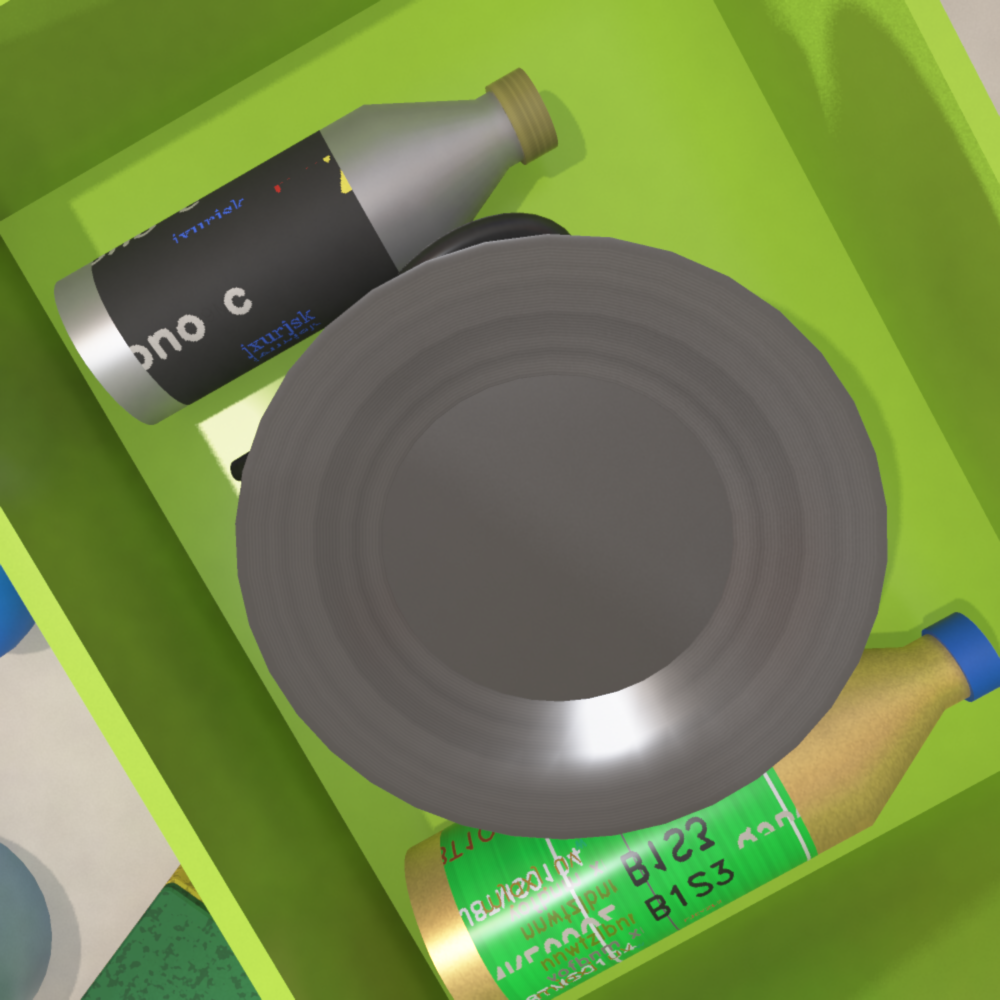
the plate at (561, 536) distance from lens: 31.3 centimetres
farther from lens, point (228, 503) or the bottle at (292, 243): point (228, 503)
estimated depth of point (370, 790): 40.5 centimetres
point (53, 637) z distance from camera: 28.2 centimetres
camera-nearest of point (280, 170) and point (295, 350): point (280, 170)
